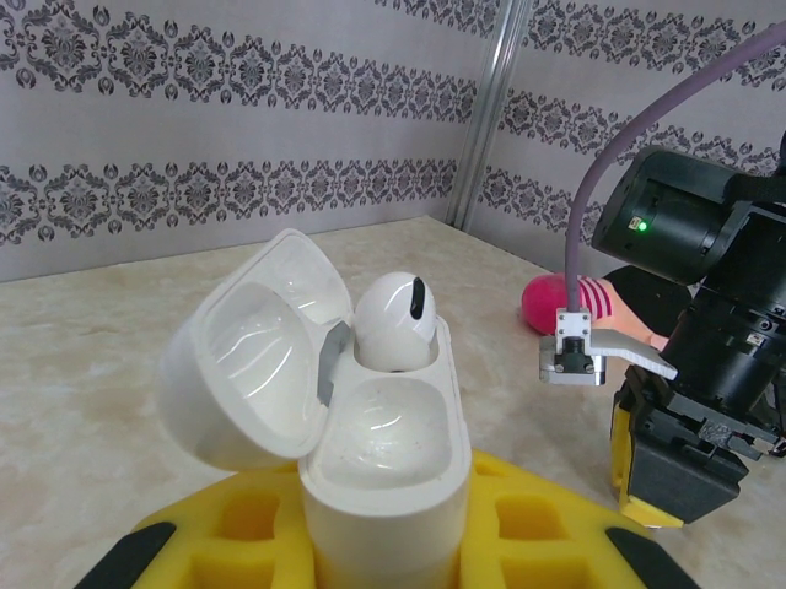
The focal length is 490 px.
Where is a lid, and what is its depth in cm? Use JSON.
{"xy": [247, 367], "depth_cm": 6.2}
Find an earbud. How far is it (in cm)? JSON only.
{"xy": [397, 309], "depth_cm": 8.5}
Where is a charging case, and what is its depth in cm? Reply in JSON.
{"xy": [265, 387], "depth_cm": 6.2}
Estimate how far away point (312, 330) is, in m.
0.08
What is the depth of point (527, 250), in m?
0.86
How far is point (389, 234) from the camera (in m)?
0.75
